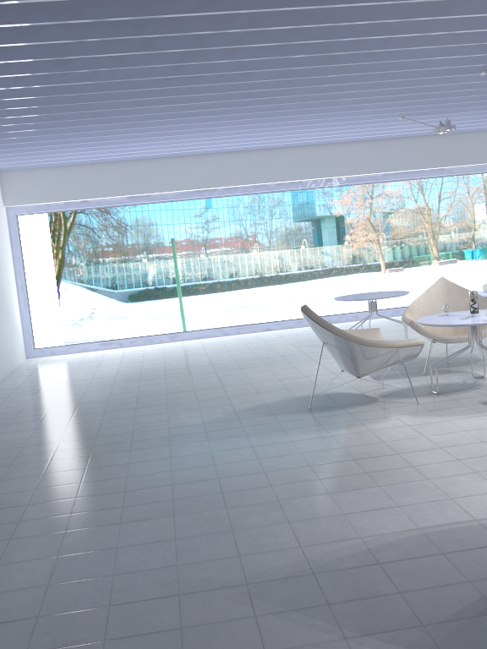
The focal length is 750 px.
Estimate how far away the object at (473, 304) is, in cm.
556.3
